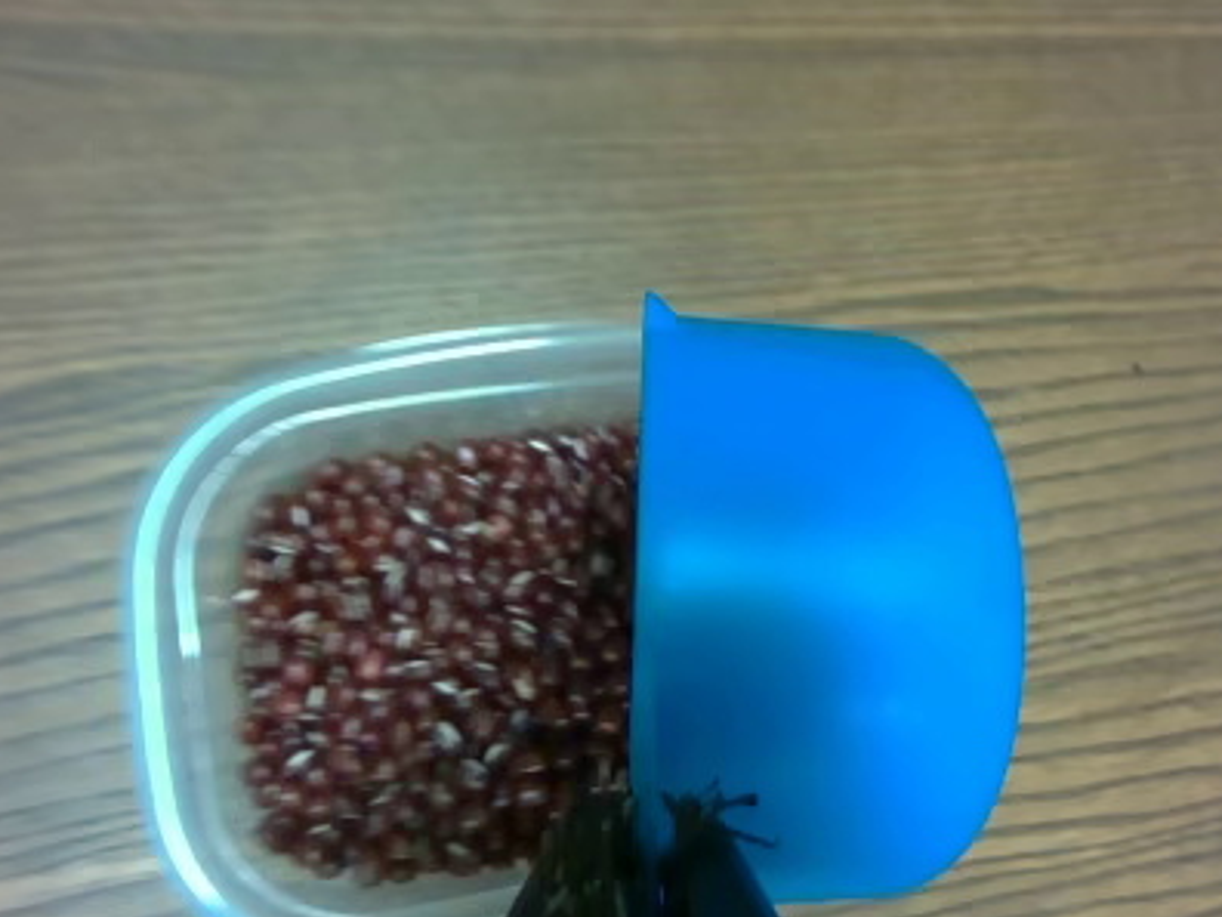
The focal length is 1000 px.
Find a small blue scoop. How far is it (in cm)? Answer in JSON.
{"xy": [831, 585], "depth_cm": 9.1}
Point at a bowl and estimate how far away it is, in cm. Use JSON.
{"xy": [501, 378], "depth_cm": 20.6}
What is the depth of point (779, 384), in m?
0.094
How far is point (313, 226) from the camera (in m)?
0.268
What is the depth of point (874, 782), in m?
0.097
